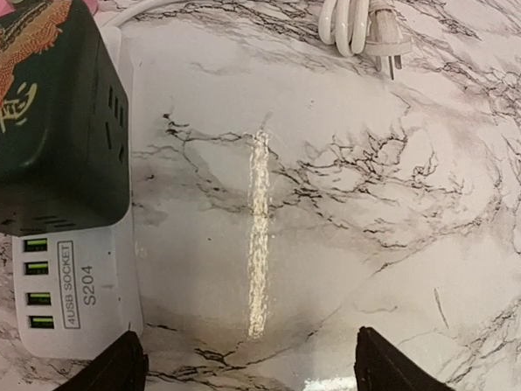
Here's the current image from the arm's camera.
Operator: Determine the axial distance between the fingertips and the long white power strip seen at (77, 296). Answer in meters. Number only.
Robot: 0.008
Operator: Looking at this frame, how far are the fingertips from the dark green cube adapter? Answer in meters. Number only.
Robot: 0.094
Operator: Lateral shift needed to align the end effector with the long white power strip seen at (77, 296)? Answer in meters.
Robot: left: 0.065
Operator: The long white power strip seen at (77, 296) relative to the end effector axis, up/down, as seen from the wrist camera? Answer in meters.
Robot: up: 0.013
